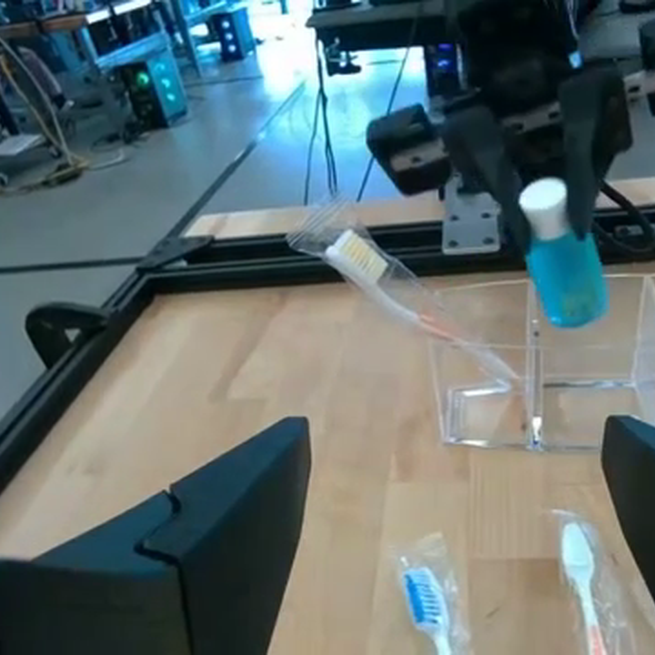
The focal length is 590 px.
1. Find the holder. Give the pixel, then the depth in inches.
(614, 366), 15.6 in
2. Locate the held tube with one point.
(563, 264)
